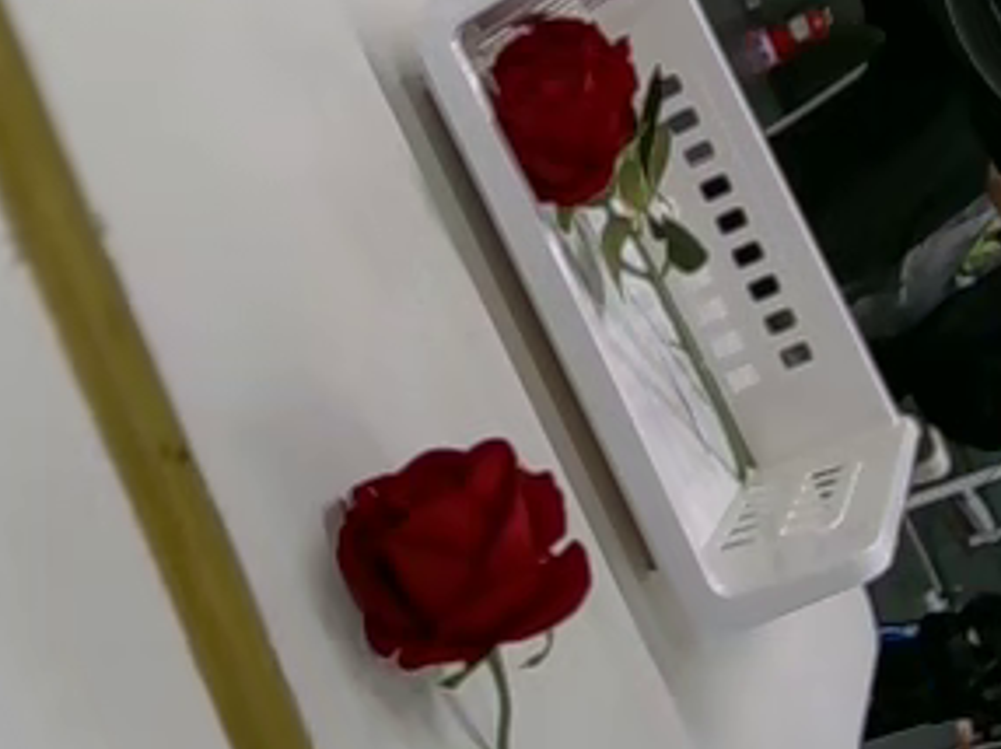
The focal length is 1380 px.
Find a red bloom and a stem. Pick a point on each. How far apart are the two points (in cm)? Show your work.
Red bloom: pixel (439, 554), depth ≈ 48.0 cm
Stem: pixel (502, 747), depth ≈ 53.3 cm
Offset across the image ≈ 9.2 cm
Depth offset = 53.3 - 48.0 = 5.3 cm
Total distance = √(offset across the image² + depth offset²) = √(9.2² + 5.3²) = 10.6 cm
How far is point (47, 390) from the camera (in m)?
0.411
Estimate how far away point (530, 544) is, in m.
0.498
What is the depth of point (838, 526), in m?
0.752
